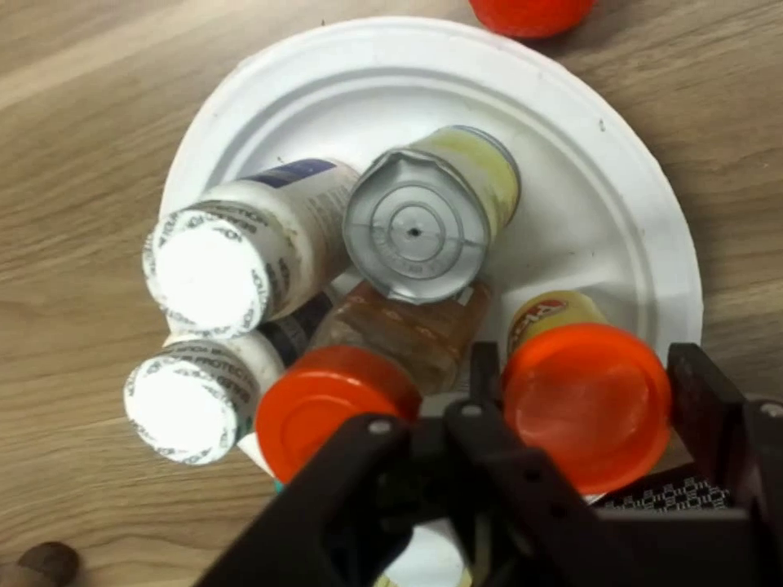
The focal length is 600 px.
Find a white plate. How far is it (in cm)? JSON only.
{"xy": [360, 84], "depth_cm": 21.2}
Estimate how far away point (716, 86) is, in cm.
20.4
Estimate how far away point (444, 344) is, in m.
0.180
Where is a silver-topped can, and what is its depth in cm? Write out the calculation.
Position in the image: (432, 202)
Endpoints: (365, 172), (489, 247)
Size in pixels = √((489 - 365)² + (247 - 172)²) = 145 px
Physical size ≈ 4.2 cm
Depth = focal length × physical size / size in pixels = 600 × 4.2 / 145 = 17.4 cm
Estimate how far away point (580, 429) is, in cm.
16.4
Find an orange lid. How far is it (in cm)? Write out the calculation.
Position in the image: (585, 380)
Endpoints: (528, 341), (658, 459)
Size in pixels = √((658 - 528)² + (459 - 341)²) = 176 px
Physical size ≈ 4.8 cm
Depth = focal length × physical size / size in pixels = 600 × 4.8 / 176 = 16.4 cm
